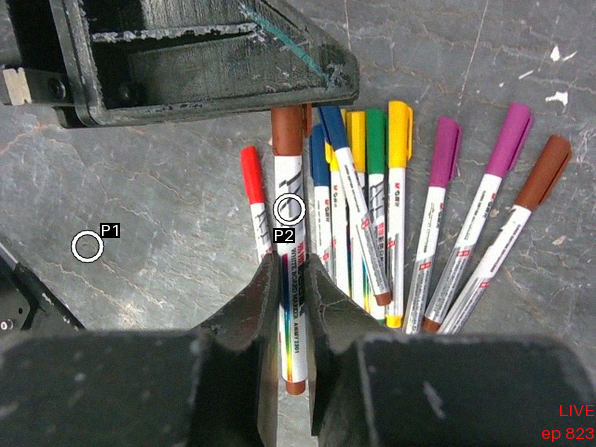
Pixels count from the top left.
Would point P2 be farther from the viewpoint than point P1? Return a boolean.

False

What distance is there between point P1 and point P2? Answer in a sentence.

I'd say 27.5 cm.

